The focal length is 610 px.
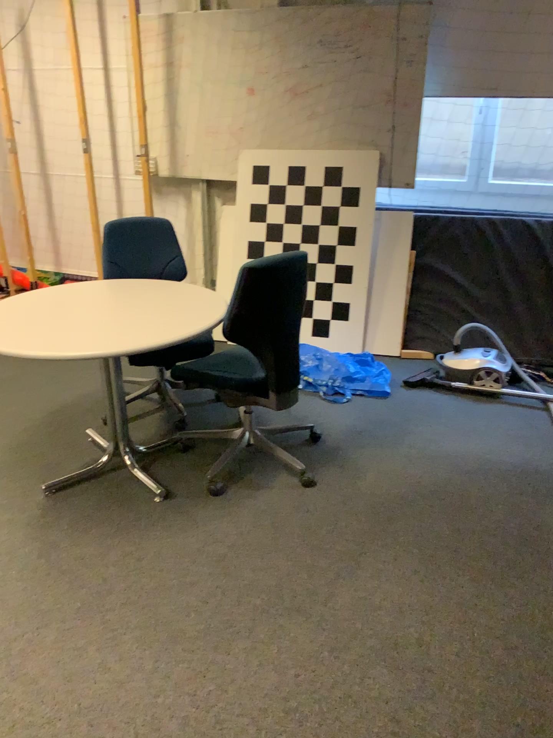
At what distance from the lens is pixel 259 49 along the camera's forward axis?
3.83m

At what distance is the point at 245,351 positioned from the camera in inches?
105

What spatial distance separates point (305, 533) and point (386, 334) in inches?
77.6

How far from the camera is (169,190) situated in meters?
4.42

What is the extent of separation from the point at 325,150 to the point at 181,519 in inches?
101

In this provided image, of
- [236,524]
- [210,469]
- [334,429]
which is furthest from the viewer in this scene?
[334,429]

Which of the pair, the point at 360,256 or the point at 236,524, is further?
the point at 360,256

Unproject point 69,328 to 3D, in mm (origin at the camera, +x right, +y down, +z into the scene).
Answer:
(-754, -118, 2238)

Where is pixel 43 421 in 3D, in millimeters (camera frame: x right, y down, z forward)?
(-1168, 301, 3080)

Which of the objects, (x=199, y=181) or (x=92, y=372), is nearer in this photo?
(x=92, y=372)

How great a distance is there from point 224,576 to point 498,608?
0.90 meters

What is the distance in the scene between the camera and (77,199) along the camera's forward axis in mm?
4855

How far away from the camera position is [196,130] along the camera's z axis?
13.7 feet

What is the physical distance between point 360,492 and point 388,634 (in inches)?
29.3

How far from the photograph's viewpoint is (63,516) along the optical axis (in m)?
2.37

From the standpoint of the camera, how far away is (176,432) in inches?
116

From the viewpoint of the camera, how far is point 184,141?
4.23m

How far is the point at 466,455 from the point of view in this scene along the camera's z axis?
2.83 m

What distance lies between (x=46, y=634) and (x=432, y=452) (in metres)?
1.79

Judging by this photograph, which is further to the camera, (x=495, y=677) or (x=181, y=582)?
(x=181, y=582)

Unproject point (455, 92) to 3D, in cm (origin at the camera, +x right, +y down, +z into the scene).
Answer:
(108, -161, 366)

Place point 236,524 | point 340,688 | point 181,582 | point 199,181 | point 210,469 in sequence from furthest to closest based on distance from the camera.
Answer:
point 199,181 > point 210,469 > point 236,524 > point 181,582 > point 340,688

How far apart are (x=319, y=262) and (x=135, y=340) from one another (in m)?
2.07
